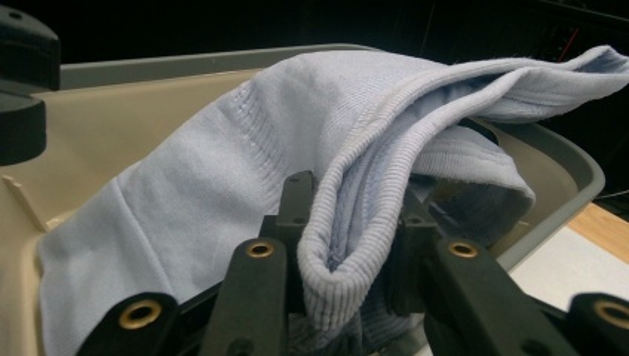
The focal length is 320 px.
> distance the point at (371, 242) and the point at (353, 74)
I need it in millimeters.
54
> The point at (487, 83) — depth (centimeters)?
10.3
